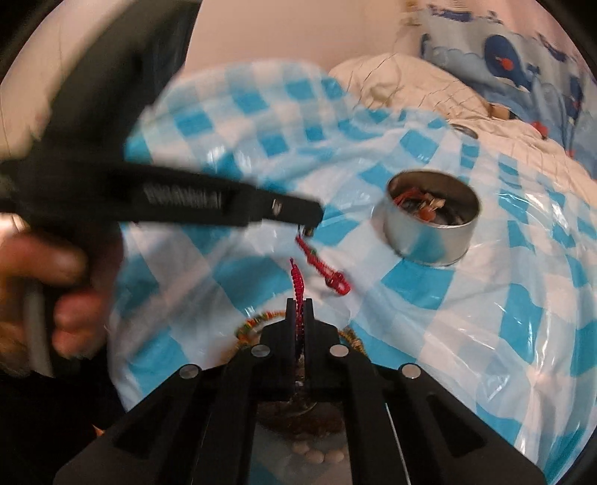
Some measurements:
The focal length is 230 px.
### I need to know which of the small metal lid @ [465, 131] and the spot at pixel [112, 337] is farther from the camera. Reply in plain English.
The small metal lid @ [465, 131] is further away.

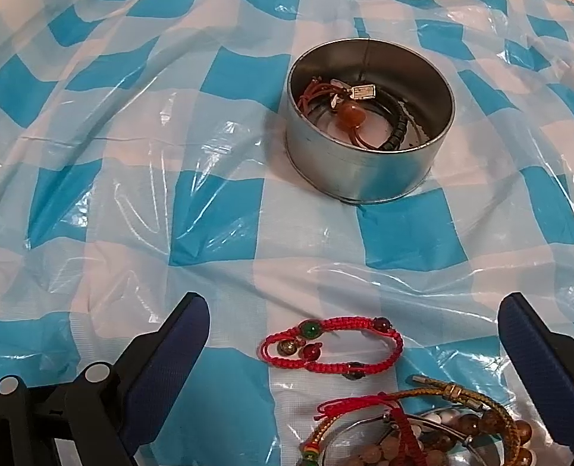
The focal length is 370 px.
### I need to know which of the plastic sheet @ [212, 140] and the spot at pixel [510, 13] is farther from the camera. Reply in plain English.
The spot at pixel [510, 13] is further away.

